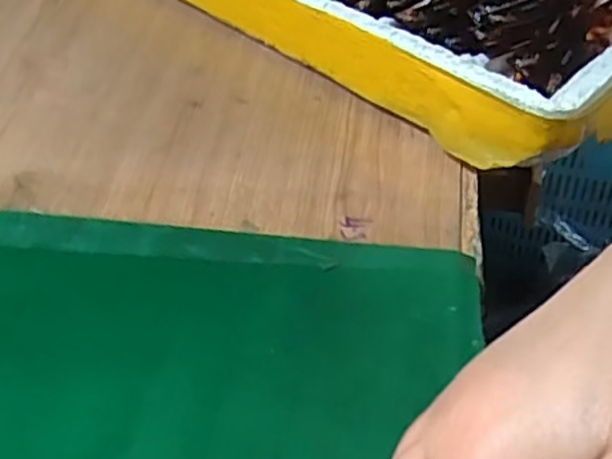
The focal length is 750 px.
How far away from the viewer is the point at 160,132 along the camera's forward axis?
498 mm

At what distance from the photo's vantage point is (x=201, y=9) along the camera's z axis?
593 mm

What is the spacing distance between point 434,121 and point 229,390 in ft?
0.658

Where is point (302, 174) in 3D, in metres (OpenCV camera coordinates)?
(-0.001, -0.033, 0.453)

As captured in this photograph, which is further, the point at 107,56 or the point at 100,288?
the point at 107,56

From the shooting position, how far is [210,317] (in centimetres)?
38.9

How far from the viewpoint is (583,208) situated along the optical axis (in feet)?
2.704

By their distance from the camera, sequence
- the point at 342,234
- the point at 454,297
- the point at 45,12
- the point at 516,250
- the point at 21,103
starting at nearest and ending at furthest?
the point at 454,297
the point at 342,234
the point at 21,103
the point at 45,12
the point at 516,250

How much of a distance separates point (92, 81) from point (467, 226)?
0.965ft

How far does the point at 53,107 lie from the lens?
0.530 m

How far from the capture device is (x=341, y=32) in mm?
464

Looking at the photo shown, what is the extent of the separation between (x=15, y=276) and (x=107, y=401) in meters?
0.101

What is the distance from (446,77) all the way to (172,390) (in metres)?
0.223

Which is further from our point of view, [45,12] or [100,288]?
[45,12]

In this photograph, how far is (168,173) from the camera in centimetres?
46.9

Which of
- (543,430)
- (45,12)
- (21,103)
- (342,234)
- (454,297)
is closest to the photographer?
(543,430)

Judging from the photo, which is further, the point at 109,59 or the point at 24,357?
the point at 109,59

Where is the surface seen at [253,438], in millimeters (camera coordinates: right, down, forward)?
(-23, 92, 340)

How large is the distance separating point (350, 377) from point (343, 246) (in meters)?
0.085

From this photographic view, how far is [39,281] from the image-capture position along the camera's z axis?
0.415 metres

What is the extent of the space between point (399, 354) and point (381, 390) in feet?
0.069

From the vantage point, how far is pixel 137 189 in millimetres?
460

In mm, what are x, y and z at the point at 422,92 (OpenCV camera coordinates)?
(71, -83, 444)
